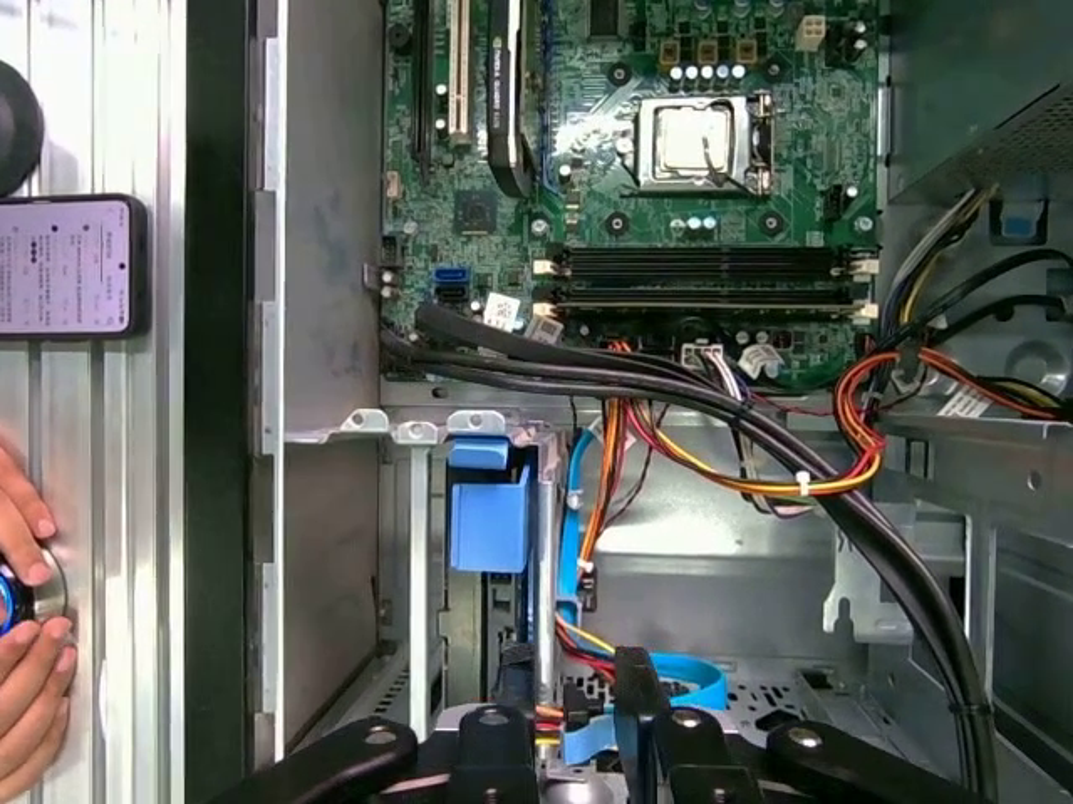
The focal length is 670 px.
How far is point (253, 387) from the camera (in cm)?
19.0
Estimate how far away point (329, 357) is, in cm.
28.7
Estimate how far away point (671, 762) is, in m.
0.095
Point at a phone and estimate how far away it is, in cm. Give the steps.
Pixel: (67, 265)
Endpoints: (75, 195), (75, 339)
Size in the image = 339 - 195 = 144 px
True size ~ 8.0 cm
Distance = focal length * true size / size in the image = 670 * 8.0 / 144 = 37.2 cm
